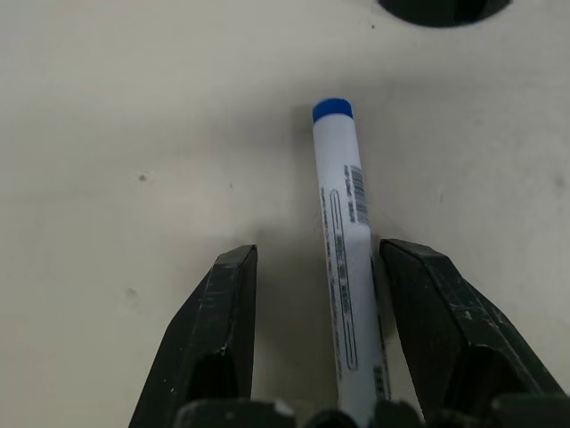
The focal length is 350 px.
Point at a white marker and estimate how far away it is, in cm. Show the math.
Location: (361, 363)
Edge pixels: (327, 264), (370, 260)
Apparent size = sqrt((370 - 327)**2 + (264 - 260)**2) = 43 px
Actual size ~ 1.2 cm
Distance from the camera = focal length * actual size / apparent size = 350 * 1.2 / 43 = 9.8 cm
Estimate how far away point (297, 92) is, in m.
0.134
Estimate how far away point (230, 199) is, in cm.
12.5
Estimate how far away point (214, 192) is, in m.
0.127
